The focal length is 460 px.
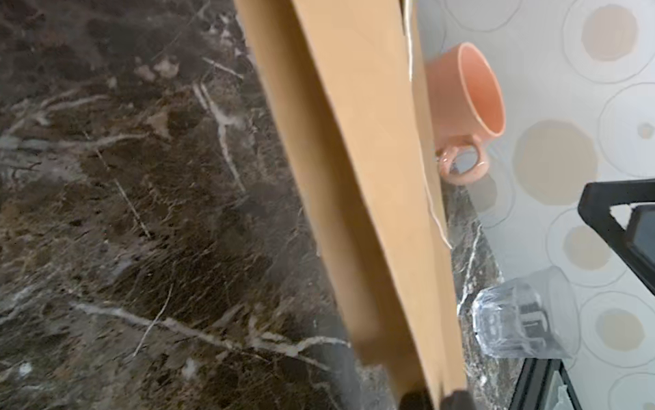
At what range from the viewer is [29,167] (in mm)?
241

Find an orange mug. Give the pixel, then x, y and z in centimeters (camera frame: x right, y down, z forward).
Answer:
(466, 101), at (12.1, -8.4, 37.8)

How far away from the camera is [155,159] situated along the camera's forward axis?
0.281 meters

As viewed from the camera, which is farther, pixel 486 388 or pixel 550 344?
pixel 486 388

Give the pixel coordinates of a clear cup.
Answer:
(522, 315)

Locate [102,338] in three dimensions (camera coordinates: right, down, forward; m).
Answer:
(-0.096, 0.055, 0.245)

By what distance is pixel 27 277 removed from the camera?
9.11 inches

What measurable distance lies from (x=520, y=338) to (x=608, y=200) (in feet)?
0.932

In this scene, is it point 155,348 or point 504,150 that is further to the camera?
point 504,150

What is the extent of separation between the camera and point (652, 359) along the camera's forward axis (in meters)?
0.527

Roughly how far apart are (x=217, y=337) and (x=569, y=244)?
452 millimetres

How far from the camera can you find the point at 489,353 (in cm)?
47.5

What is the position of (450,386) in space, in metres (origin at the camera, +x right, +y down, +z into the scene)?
(0.027, 0.036, 0.098)

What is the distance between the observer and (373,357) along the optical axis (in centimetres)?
9.4

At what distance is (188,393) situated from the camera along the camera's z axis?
264 mm

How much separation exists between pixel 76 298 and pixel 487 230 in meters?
0.491

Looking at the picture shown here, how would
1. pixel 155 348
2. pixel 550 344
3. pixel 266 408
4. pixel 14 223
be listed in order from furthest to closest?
pixel 550 344 > pixel 266 408 > pixel 155 348 > pixel 14 223

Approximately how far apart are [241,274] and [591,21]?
1.418ft

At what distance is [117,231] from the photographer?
25.9 centimetres
